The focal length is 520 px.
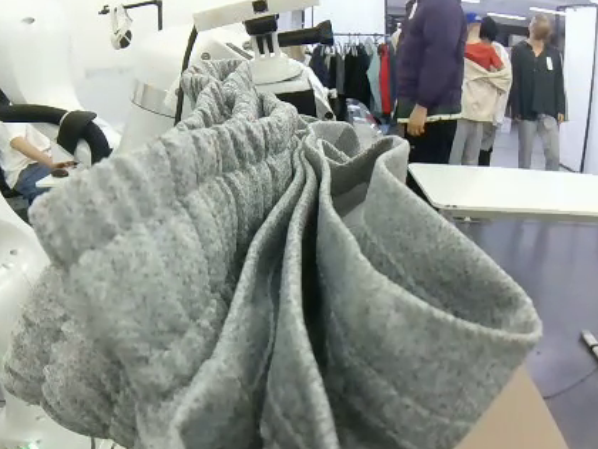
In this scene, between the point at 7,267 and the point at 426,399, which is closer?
the point at 426,399

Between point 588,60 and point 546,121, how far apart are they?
1.918 m

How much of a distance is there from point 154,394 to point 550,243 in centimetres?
398.5

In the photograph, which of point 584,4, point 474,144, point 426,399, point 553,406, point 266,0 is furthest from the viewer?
point 584,4

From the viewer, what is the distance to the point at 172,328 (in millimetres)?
97

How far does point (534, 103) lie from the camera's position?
3897 mm

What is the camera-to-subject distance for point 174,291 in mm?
99

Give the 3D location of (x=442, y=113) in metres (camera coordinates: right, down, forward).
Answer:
(0.694, -0.547, 2.430)

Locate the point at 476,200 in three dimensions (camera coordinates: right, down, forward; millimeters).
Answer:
(614, -91, 1733)

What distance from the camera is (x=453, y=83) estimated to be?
7.851 feet

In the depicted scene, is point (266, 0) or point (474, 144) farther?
point (474, 144)

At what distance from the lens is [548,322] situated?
254.8cm

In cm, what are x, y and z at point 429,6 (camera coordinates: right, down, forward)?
(62.5, -105.8, 230.7)

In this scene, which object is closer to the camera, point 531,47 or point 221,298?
point 221,298

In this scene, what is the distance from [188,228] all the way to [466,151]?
393.3 centimetres

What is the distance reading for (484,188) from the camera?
6.130 feet

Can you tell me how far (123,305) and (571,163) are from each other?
6292 millimetres

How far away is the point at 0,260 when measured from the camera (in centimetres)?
66.9

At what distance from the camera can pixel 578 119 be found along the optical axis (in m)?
5.290

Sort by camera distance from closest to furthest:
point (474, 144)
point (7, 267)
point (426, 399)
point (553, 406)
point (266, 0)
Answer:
point (426, 399)
point (266, 0)
point (7, 267)
point (553, 406)
point (474, 144)

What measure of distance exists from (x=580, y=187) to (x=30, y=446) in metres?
2.092

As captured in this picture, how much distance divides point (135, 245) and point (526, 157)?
4.530m

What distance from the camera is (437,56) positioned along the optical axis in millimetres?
2341
